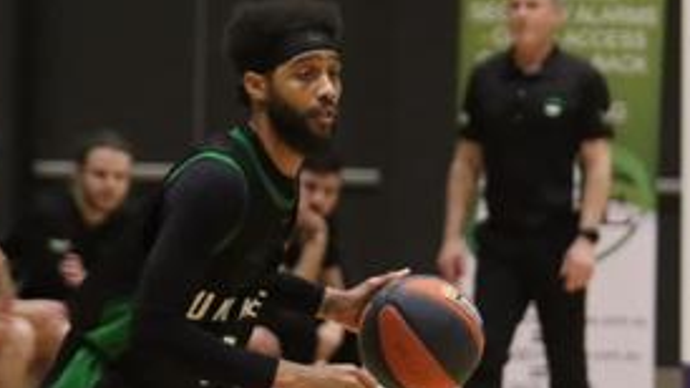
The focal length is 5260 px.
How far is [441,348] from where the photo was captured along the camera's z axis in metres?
9.35

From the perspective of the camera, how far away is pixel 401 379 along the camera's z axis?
930cm

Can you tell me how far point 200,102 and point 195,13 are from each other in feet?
1.66

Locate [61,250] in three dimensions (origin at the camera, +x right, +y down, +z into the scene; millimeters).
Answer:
(-1028, 206, 19062)

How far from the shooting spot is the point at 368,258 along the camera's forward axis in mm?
29442

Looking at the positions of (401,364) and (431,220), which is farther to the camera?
(431,220)

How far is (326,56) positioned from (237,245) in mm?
459

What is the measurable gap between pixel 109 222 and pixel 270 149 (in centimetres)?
957

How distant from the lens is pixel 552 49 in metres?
17.5

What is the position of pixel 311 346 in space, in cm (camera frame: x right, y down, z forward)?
(-12, 55, 1893)

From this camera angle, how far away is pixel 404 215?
28917 mm

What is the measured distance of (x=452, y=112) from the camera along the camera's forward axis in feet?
95.0

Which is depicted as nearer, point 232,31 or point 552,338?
point 232,31

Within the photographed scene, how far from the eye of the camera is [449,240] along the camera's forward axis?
17523 millimetres

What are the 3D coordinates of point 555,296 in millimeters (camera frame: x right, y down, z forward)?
(683, 331, 17089)

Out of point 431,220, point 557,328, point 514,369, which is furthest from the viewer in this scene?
point 431,220

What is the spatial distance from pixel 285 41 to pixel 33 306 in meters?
9.76

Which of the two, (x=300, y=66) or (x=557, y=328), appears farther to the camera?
(x=557, y=328)

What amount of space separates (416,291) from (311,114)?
1.53 feet

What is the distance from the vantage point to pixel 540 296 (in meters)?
17.2

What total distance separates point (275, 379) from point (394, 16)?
20562 millimetres

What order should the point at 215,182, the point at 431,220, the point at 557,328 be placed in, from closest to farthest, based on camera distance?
the point at 215,182 < the point at 557,328 < the point at 431,220

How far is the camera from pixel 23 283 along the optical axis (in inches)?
760
